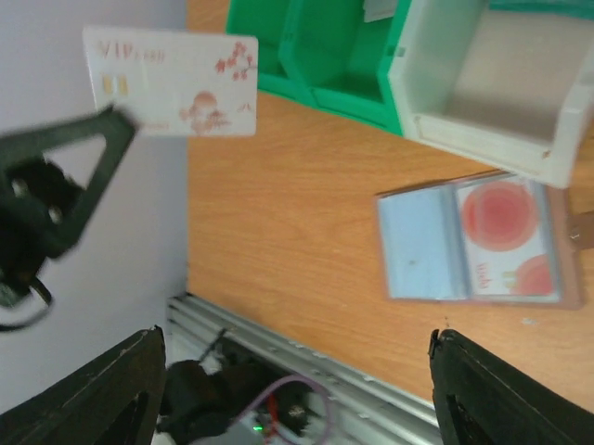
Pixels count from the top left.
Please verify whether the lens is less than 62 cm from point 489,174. Yes.
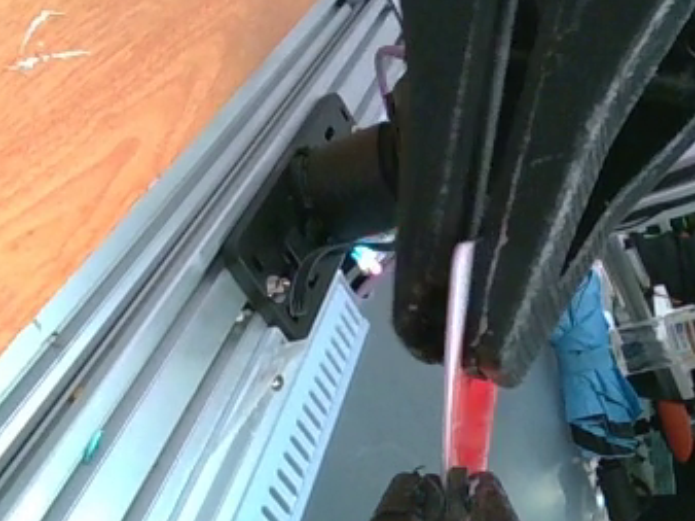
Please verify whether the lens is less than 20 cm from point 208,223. No.
